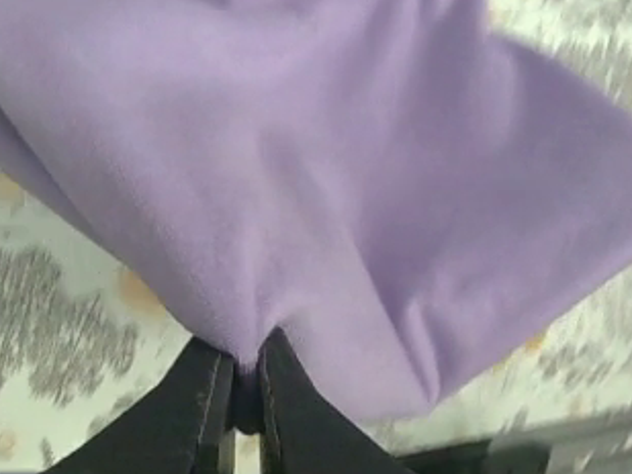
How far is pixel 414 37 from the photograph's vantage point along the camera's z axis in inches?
12.99

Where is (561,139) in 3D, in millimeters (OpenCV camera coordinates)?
(81, -32, 275)

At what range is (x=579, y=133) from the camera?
275mm

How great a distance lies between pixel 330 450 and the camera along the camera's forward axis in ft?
0.287

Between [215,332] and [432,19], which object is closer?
[215,332]

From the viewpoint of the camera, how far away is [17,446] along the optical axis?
30.3 centimetres

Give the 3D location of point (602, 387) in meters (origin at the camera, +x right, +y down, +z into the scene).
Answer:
(0.217, 0.115, 0.629)

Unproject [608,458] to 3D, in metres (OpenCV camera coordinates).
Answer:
(0.235, 0.180, 0.665)

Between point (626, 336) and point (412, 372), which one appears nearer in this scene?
point (412, 372)

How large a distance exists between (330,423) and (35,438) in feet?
0.811

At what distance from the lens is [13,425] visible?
30.0 cm

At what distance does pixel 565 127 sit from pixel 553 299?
70 mm

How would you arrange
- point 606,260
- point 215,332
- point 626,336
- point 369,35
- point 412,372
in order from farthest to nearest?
point 626,336 > point 369,35 > point 606,260 > point 412,372 > point 215,332

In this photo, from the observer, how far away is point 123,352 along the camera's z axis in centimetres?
32.5

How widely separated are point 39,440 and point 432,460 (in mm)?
265

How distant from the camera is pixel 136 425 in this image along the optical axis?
93 mm

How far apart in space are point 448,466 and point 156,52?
0.363m

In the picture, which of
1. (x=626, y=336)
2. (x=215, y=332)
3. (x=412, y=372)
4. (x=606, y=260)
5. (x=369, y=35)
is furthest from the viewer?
(x=626, y=336)

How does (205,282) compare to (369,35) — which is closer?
(205,282)

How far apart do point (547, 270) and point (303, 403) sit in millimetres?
155

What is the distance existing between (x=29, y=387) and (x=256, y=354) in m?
0.192

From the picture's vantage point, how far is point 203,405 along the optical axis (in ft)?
0.335

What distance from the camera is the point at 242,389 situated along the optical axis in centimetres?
13.6
